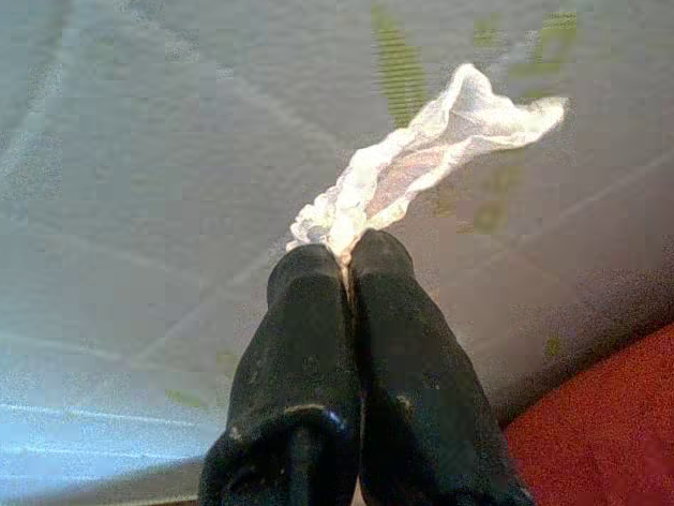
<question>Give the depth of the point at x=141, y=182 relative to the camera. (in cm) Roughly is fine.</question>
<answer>15</answer>
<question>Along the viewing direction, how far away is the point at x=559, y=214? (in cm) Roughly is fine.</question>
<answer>20</answer>
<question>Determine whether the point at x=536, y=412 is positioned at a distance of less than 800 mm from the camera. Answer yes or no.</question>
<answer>yes</answer>
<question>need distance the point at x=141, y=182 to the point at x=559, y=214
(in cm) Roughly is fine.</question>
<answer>18</answer>
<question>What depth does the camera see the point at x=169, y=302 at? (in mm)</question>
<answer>212</answer>
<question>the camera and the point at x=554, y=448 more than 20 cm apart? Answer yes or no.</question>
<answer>yes</answer>
